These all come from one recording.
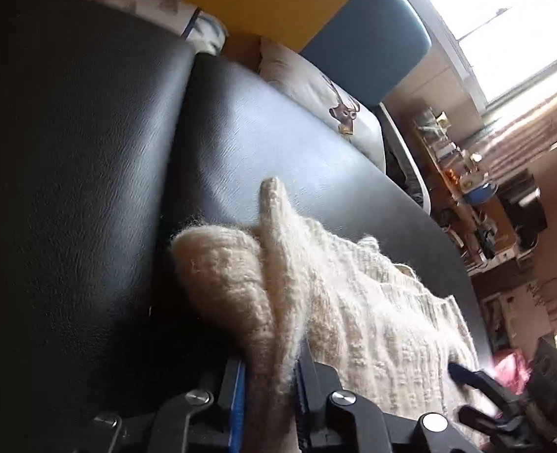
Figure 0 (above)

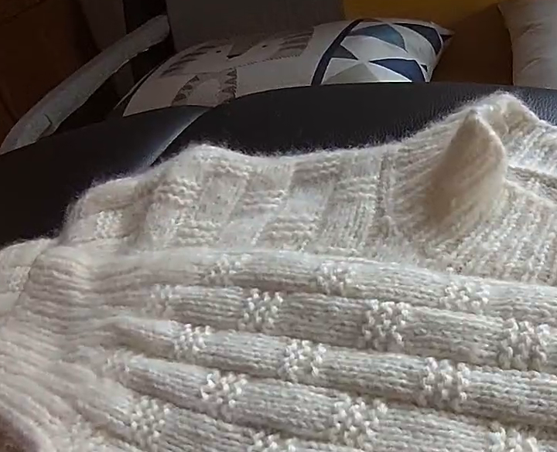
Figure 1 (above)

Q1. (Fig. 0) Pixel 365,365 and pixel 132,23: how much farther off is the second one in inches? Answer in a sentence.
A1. I'd say 4.4 in.

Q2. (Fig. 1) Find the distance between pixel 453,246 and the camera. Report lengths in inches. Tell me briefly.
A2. Approximately 6.1 in.

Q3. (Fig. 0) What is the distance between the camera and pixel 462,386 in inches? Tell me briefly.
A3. Looks like 10.0 in.

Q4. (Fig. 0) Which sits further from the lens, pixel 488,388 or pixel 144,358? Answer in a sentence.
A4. Pixel 488,388 sits farther back.

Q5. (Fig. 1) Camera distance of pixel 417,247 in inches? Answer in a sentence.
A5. The depth is 6.3 in.

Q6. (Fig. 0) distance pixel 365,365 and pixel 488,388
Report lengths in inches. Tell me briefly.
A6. Roughly 9.1 in in a straight line.

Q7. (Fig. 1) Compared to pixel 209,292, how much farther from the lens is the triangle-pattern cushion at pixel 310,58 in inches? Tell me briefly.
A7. 17.5 in more distance.

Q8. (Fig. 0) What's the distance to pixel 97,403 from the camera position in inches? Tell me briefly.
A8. About 4.1 in.

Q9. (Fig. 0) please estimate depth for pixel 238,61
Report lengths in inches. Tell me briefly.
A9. Depth: 31.5 in.

